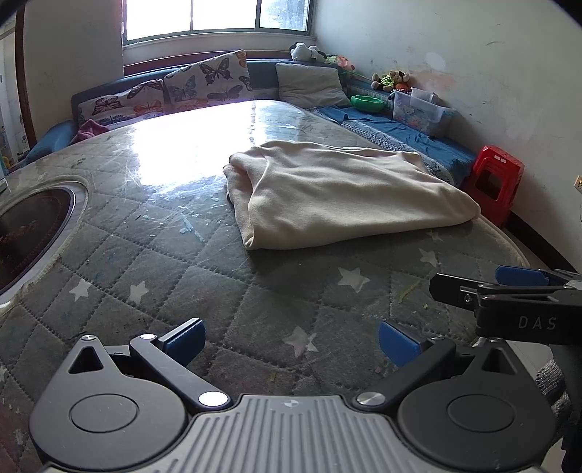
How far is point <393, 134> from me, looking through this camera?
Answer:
about 1494 mm
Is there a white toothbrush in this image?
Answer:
no
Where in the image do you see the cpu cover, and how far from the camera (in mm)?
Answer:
not in the image
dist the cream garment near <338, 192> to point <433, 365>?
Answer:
about 207 mm
